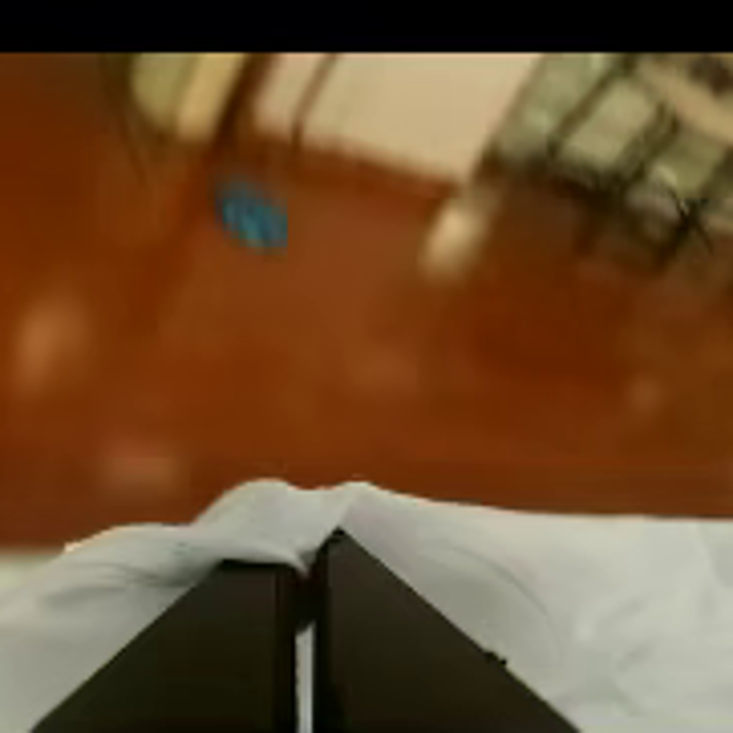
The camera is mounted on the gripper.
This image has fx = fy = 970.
From the camera, how far is point (x=374, y=467)? Tell me briefly.

Somewhere near 109.0 centimeters.

What distance separates point (x=516, y=492) from the camera? Tell me briefly.

118.3 centimeters.

Is the separation between point (x=289, y=463) and the camera under 50 centimeters? Yes or no?

no

is point (x=155, y=455) further away than 40 centimeters from cam
Yes or no?

yes

Work out how far point (x=301, y=479) is from the camera's viewpoint. Tell me briefly.

Roughly 101.4 centimeters.

Compute the depth of point (x=54, y=398) in camera coordinates. Tell me briefly.

Maybe 93.4 centimeters.

Find the distance between point (x=30, y=419) and the camera. Tell me briefly.

It's about 89.9 centimeters away.

